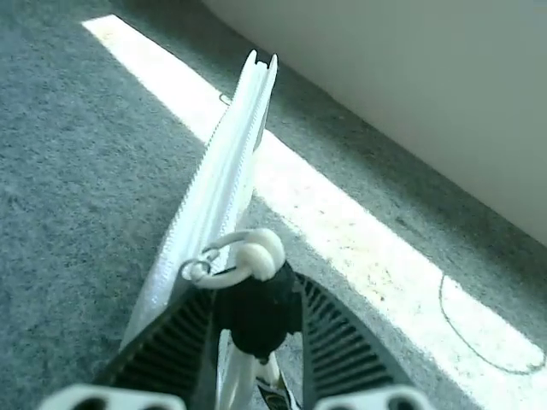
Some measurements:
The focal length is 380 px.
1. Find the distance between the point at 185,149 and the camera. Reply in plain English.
The point at 185,149 has a depth from the camera of 34.5 centimeters.
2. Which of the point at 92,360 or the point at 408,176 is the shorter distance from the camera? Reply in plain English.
From the camera's viewpoint, the closer of the point at 92,360 and the point at 408,176 is the point at 92,360.
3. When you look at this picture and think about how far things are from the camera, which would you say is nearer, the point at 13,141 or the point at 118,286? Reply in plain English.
Of the point at 13,141 and the point at 118,286, the shallower in depth is the point at 118,286.
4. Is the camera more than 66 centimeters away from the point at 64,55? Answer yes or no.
no
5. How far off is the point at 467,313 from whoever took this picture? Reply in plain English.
In this image, the depth of the point at 467,313 is roughly 30.9 centimeters.
